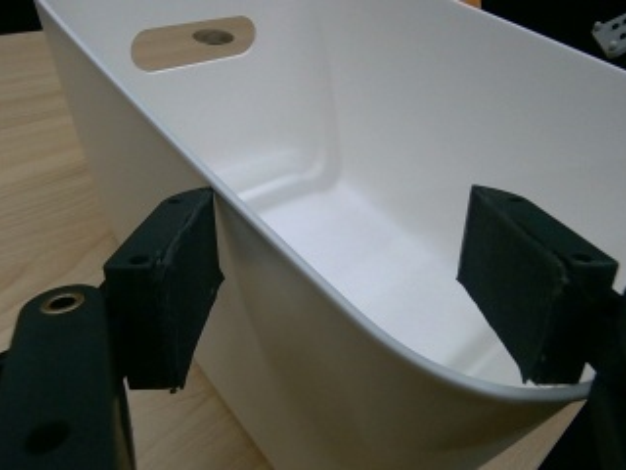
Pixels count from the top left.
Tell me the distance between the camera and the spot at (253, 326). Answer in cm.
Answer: 12
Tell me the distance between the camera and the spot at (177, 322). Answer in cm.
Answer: 8
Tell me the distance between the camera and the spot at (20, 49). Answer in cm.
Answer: 43
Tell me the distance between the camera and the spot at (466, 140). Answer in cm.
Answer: 26
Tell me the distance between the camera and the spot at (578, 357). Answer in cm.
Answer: 8
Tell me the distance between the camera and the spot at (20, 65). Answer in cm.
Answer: 41
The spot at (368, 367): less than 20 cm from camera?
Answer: Yes.
